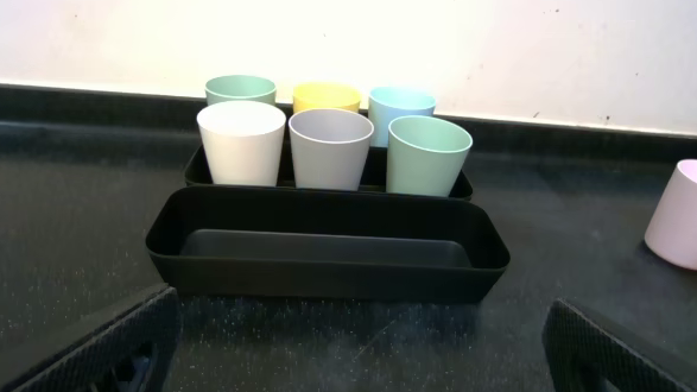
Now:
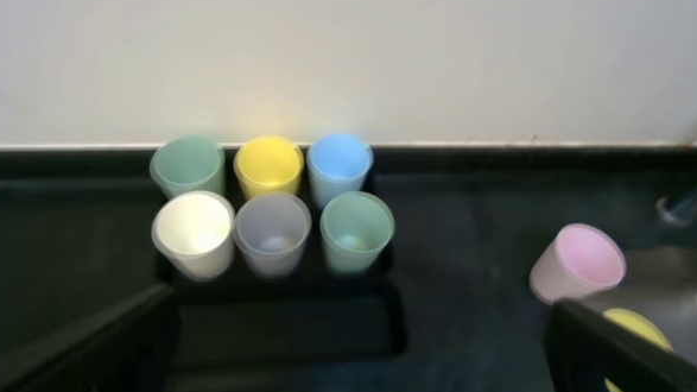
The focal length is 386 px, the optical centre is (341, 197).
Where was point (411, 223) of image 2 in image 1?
[481, 189]
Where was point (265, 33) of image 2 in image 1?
out of view
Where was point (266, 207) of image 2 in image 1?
[324, 114]
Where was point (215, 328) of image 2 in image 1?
[247, 250]
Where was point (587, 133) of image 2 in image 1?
[666, 114]
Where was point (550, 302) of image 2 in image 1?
[685, 265]
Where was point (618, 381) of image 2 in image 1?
on the gripper
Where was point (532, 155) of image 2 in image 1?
[607, 137]
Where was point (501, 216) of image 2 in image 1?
[587, 194]
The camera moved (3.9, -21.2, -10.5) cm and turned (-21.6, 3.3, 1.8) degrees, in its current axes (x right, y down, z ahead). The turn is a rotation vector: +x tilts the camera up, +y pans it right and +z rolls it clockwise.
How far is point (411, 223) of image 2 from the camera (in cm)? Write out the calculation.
Same point in image 1: (481, 189)
Lens distortion: small
With the camera's turn undone = (481, 189) rotated by (21.6, -3.3, -1.8) degrees = (464, 32)
Disparity in y = 32 − 223 = -191 px
Pixels from centre = 32 − 197 = -165 px
Depth = (focal length × move down − pixels from centre × move ahead) / disparity = (386 × (-21.2) − (-165) × (-10.5)) / (-191) = (-8183.2 − 1732.5) / (-191) = -9915.7 / (-191) = 51.9 cm
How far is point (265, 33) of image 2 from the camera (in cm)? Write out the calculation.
Same point in image 1: out of view, so can't triangulate
Depth ≈ 36.7 cm
